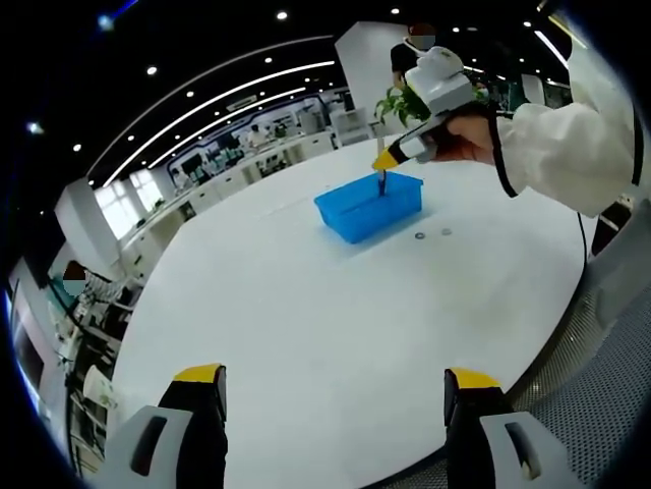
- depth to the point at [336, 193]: 0.393 m
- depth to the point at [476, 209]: 0.315 m
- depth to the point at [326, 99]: 4.272 m
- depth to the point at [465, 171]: 0.448 m
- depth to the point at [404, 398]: 0.149 m
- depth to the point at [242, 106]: 3.914 m
